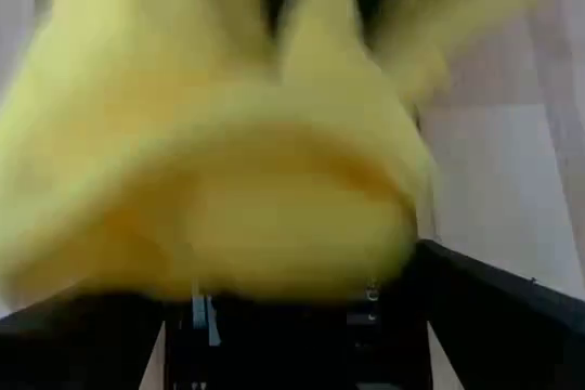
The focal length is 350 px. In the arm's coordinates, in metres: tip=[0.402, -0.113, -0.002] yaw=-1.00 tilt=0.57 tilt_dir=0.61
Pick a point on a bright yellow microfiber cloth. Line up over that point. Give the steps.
Bright yellow microfiber cloth: at (275, 216)
Spot straight below the gripper: (295, 259)
Gap right in the picture: about -0.007 m
Gap up in the picture: about 0.008 m
Picture right, in the arm's axes = (cos(yaw), sin(yaw)) = (cos(-1.00), sin(-1.00)) = (0.540, -0.841)
Picture up, in the arm's axes = (-sin(yaw), cos(yaw)) = (0.841, 0.540)
Move = gap right * picture right + gap up * picture up = -0.007 * (0.540, -0.841) + 0.008 * (0.841, 0.540) = (0.003, 0.010) m
Goal = tip + move = (0.402, -0.113) + (0.003, 0.010) = (0.405, -0.103) m
Distance to move = sqrt(0.003^2 + 0.010^2) = 0.010 m
Lined up already (within 0.02 m)? 0.010 < 0.02, so yes
